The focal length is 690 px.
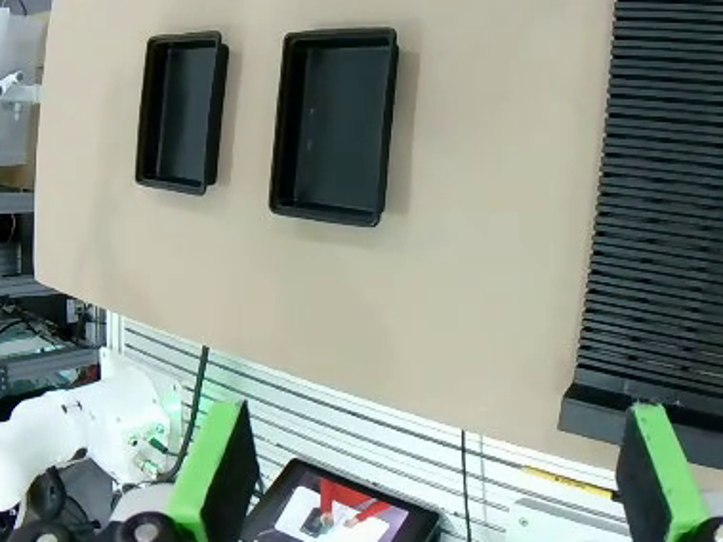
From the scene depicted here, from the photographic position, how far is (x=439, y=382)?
648 millimetres

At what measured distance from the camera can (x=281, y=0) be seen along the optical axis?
71.9 cm

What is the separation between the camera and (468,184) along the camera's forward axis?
2.005ft

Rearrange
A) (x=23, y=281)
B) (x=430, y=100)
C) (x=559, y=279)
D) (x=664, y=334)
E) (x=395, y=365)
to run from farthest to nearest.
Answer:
(x=23, y=281)
(x=395, y=365)
(x=430, y=100)
(x=559, y=279)
(x=664, y=334)

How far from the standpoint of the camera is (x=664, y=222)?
490 millimetres

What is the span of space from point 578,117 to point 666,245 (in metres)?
0.133

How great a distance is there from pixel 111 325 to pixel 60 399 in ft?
0.713

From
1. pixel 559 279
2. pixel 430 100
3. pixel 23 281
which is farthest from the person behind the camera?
pixel 23 281

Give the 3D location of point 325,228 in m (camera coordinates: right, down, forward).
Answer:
(-0.038, -0.044, 0.712)

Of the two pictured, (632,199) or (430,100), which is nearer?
(632,199)

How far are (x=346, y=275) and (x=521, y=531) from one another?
1.194 ft

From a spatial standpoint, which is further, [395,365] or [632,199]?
[395,365]

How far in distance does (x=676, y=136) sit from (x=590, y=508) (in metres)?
0.435

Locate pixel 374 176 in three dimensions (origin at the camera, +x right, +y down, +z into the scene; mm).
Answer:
(13, -93, 669)

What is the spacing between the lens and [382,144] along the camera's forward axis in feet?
2.066

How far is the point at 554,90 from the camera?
0.553 meters

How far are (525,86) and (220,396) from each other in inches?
27.20

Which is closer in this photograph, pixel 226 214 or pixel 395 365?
pixel 395 365

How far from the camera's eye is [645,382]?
0.510m

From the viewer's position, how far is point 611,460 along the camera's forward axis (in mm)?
548

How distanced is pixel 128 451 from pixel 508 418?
71.8 centimetres

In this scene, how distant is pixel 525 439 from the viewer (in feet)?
1.969

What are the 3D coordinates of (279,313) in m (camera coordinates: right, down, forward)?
(-0.092, 0.048, 0.761)
